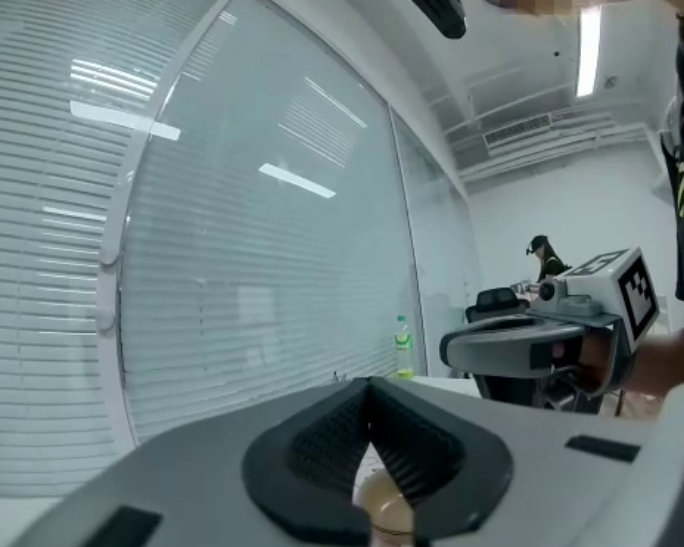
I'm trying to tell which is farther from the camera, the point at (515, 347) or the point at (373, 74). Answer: The point at (373, 74)
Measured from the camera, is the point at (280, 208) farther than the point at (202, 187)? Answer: Yes
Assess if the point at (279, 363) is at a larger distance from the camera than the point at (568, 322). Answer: Yes
